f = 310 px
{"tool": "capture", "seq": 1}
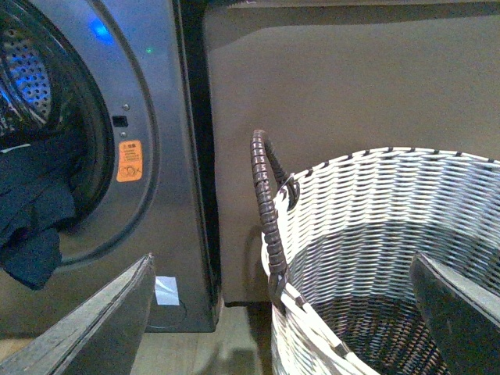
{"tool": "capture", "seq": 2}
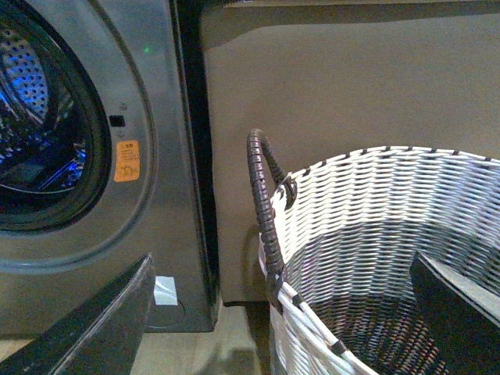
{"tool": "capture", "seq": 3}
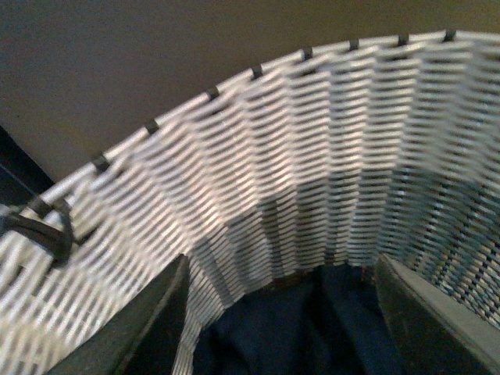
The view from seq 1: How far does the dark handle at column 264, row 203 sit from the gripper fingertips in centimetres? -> 11.0 centimeters
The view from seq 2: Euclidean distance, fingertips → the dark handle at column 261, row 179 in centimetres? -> 11.8 centimeters
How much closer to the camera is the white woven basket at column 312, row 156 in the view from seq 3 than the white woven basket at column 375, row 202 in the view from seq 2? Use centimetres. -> 18.6 centimeters
